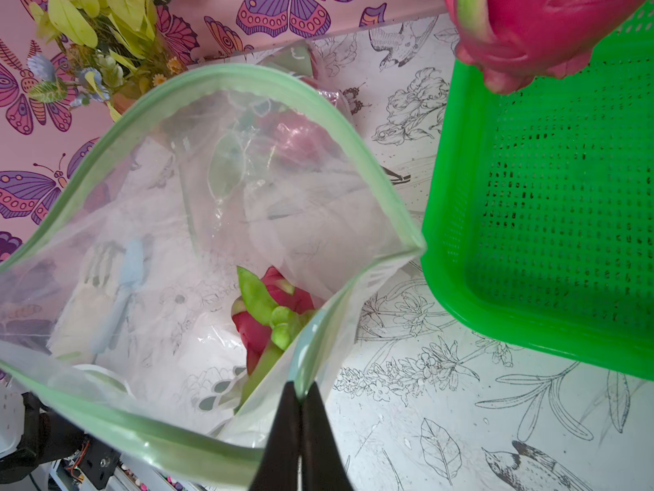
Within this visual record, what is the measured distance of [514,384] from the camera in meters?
0.28

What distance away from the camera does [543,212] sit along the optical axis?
1.040ft

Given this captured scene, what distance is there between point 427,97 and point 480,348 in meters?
0.32

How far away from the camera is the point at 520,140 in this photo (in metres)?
0.35

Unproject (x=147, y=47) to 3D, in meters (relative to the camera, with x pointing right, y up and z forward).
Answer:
(-0.311, 0.318, 0.439)

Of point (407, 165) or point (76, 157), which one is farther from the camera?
point (76, 157)

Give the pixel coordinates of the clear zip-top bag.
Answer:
[211, 203]

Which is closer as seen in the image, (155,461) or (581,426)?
(155,461)

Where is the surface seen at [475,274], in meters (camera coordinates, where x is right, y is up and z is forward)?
(0.159, -0.029, 0.319)

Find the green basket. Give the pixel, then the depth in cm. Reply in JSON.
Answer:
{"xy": [551, 212], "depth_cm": 31.5}

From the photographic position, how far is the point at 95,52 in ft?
1.32

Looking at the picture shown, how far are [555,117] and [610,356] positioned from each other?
266 mm

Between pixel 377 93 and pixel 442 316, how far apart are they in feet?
1.07

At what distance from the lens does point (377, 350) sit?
1.074 feet

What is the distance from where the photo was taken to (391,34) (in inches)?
18.73

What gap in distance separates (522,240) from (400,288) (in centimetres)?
13.2

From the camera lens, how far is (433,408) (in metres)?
0.29

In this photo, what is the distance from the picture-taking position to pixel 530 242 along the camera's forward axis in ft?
1.02
